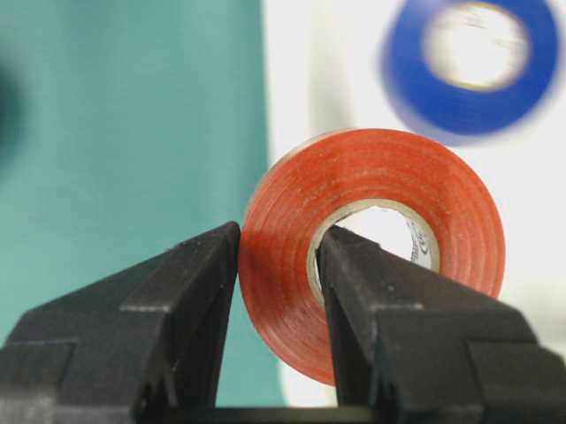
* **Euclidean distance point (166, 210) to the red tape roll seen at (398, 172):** 11 cm
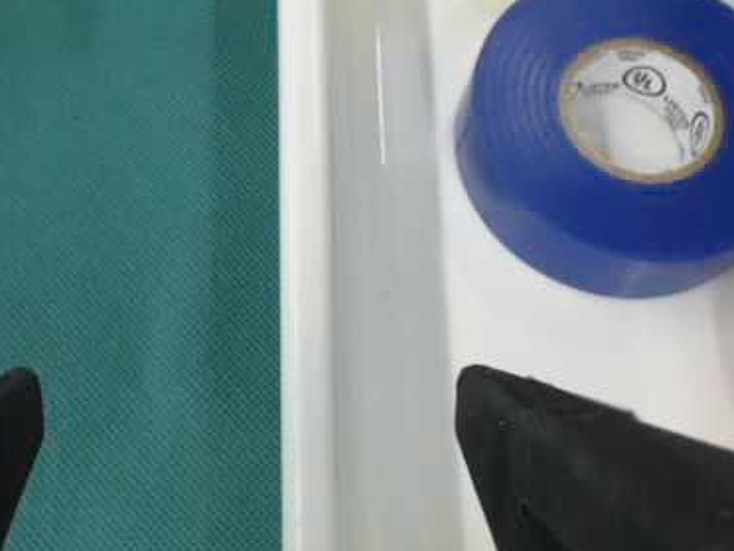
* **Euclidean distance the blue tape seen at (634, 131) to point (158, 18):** 11 cm
